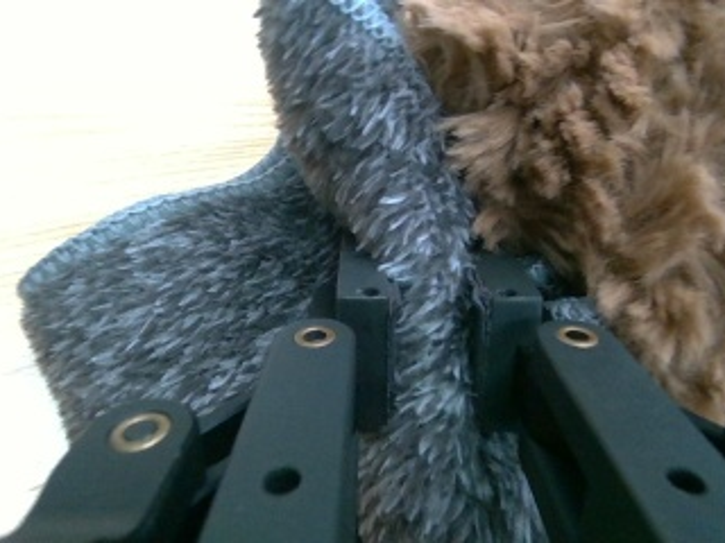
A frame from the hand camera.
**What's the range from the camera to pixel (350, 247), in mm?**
100 mm.

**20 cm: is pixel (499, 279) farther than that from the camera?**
No.

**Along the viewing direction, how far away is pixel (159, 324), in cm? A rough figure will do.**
11 cm.

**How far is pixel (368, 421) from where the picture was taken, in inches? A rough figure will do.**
3 in.

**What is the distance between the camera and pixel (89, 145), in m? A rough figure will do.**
0.16 m.

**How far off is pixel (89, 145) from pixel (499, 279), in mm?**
140 mm.

